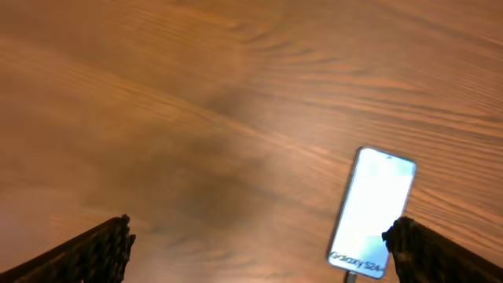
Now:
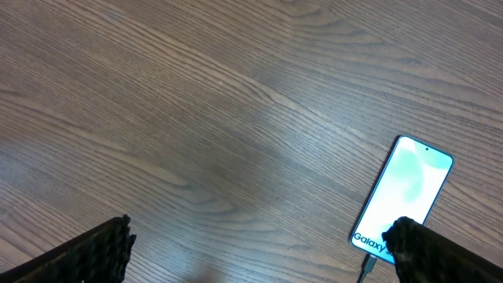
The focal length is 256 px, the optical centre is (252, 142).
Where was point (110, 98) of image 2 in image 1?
[61, 148]
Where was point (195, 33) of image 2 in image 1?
[143, 70]
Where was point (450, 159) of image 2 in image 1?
[413, 164]
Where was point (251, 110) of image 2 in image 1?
[211, 141]
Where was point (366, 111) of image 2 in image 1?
[326, 127]
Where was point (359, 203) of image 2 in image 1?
[331, 221]
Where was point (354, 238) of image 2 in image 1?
[332, 257]
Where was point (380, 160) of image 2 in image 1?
[345, 174]
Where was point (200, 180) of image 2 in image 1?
[167, 220]
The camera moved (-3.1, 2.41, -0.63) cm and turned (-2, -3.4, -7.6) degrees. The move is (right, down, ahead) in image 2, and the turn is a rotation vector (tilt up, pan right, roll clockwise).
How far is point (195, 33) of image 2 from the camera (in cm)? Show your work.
Match in image 1: (143, 70)
Lens distortion: small
Without the rotation = (143, 70) rotated by (2, 3.4, 7.6) degrees = (170, 49)
Disparity in x = 170 - 195 = -25 px
Pixels from centre = 170 - 252 = -82 px
Depth = (focal length * move right - pixels from centre * move ahead) / disparity = (256 * (-3.1) - (-82) * (-0.63)) / (-25) = (-793.6 - 51.66) / (-25) = -845.26 / (-25) = 33.8 cm
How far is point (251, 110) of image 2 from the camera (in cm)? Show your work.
Match in image 1: (211, 141)
Lens distortion: small
Without the rotation = (211, 141) rotated by (2, 3.4, 7.6) degrees = (227, 128)
Disparity in x = 227 - 251 = -24 px
Pixels from centre = 227 - 252 = -25 px
Depth = (focal length * move right - pixels from centre * move ahead) / disparity = (256 * (-3.1) - (-25) * (-0.63)) / (-24) = (-793.6 - 15.75) / (-24) = -809.35 / (-24) = 33.7 cm
